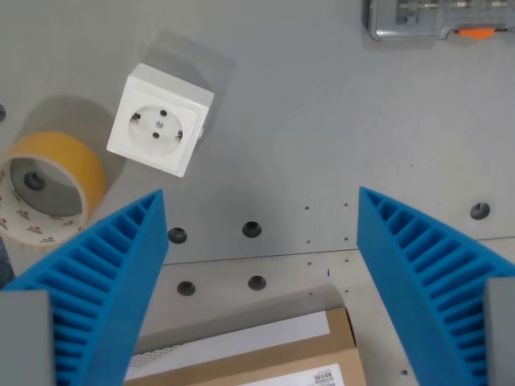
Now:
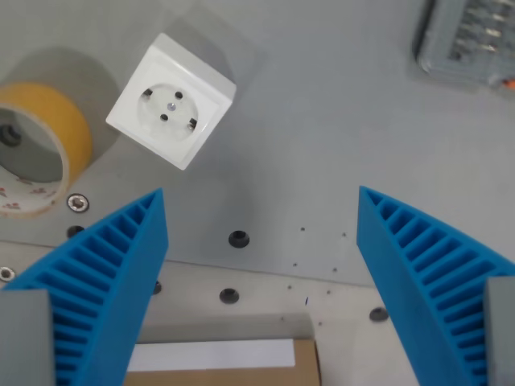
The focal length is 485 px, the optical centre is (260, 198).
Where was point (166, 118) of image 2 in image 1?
[157, 135]
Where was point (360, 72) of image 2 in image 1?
[321, 55]
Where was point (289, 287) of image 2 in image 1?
[309, 263]
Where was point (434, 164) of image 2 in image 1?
[412, 122]
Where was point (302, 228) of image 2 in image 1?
[306, 207]
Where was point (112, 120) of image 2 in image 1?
[111, 147]
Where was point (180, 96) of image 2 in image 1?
[165, 114]
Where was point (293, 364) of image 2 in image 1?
[328, 332]
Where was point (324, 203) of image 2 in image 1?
[320, 180]
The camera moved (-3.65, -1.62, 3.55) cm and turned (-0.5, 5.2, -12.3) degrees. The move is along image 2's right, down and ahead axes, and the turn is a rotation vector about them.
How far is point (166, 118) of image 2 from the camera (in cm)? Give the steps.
Match in image 1: (157, 135)
Lens distortion: small
Corrected for the turn = (157, 135) rotated by (0.5, -5.2, 12.3) degrees = (127, 103)
Shift in x = 127 − 166 = -39 px
Pixels from centre = 127 − 260 = -133 px
Depth = (focal length × move right − pixels from centre × move ahead) ÷ shift = (485 × (-3.65) − (-133) × 3.55) ÷ (-39) = (-1770.25 − (-472.15)) ÷ (-39) = -1298.1 ÷ (-39) = 33.3 cm
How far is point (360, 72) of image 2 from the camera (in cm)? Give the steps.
Match in image 1: (321, 55)
Lens distortion: small
Corrected for the turn = (321, 55) rotated by (0.5, -5.2, 12.3) degrees = (306, 63)
Shift in x = 306 − 360 = -54 px
Pixels from centre = 306 − 260 = 46 px
Depth = (focal length × move right − pixels from centre × move ahead) ÷ shift = (485 × (-3.65) − 46 × 3.55) ÷ (-54) = (-1770.25 − 163.3) ÷ (-54) = -1933.55 ÷ (-54) = 35.8 cm
